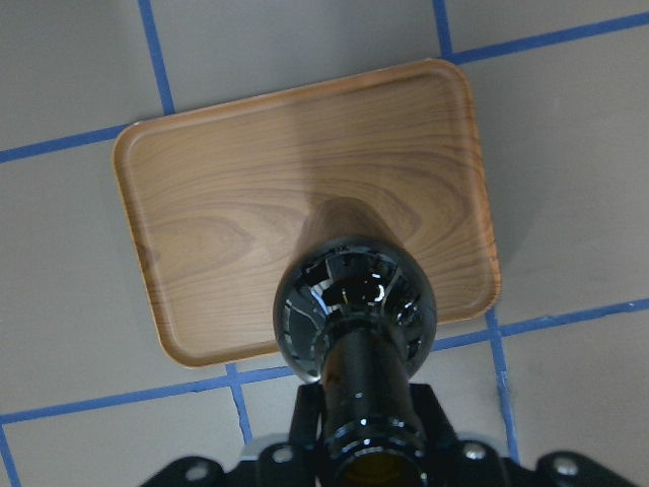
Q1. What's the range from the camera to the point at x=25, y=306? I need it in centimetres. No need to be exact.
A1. 44

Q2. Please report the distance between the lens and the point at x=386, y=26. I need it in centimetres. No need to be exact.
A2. 40

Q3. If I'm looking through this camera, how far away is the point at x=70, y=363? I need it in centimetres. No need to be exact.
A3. 45

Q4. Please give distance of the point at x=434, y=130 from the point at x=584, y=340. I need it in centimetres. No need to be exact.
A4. 24

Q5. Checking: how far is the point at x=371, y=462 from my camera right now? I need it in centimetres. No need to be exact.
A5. 12

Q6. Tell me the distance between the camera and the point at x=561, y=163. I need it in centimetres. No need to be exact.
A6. 41

